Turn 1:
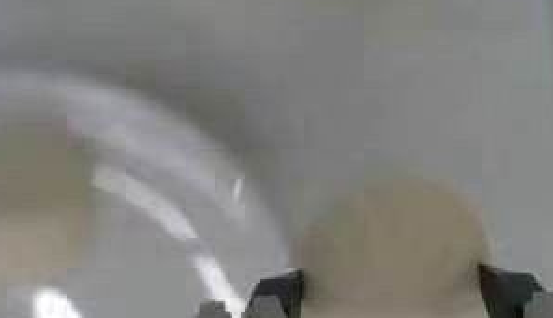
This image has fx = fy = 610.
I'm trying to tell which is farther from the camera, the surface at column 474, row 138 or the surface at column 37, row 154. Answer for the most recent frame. It would be the surface at column 474, row 138.
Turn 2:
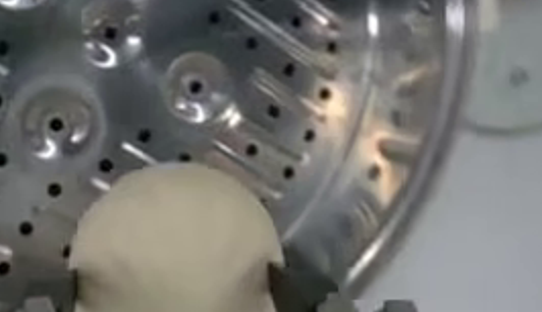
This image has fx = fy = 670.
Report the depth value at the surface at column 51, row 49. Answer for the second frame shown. It's roughly 302 mm from the lens.
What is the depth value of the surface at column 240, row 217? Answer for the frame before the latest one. Close to 389 mm.
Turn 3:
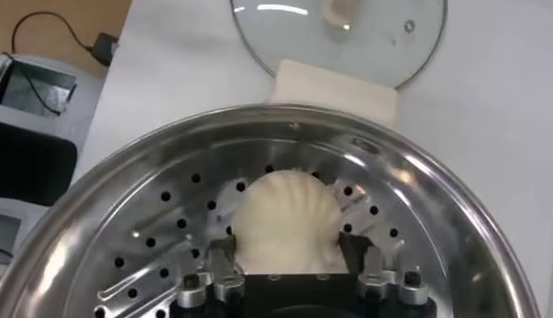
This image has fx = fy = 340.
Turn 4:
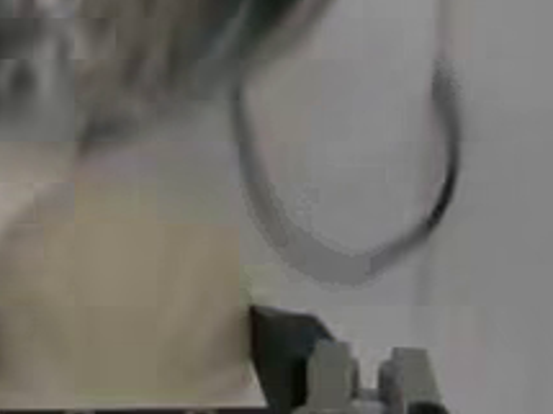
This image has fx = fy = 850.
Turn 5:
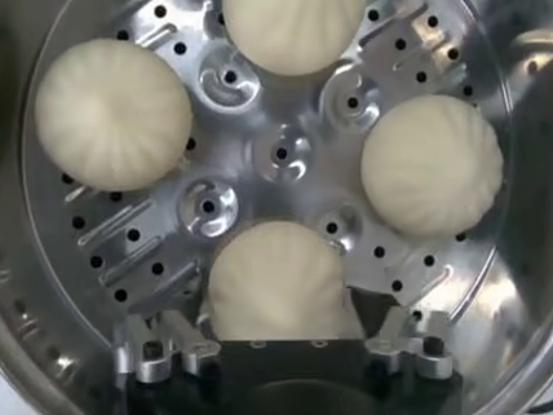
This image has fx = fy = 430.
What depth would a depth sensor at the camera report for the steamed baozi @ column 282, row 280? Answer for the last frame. I'd estimate 226 mm.
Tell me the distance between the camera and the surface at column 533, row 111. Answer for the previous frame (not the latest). About 554 mm from the camera.
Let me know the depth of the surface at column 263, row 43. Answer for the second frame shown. It's about 340 mm away.
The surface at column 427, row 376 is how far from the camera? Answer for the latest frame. About 152 mm.
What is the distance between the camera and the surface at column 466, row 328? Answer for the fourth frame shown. About 568 mm.
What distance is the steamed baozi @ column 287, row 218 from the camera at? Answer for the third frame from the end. Close to 227 mm.
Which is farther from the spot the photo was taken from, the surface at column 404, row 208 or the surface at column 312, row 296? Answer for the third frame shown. the surface at column 404, row 208
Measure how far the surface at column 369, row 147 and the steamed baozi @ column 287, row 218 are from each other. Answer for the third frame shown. ~71 mm
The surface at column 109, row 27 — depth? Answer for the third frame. About 1142 mm from the camera.
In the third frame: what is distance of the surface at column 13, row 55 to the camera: 890 mm from the camera.
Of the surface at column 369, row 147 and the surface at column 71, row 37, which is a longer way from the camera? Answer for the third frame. The surface at column 71, row 37 is further away.
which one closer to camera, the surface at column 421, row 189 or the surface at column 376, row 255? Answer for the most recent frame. The nearer one is the surface at column 421, row 189.
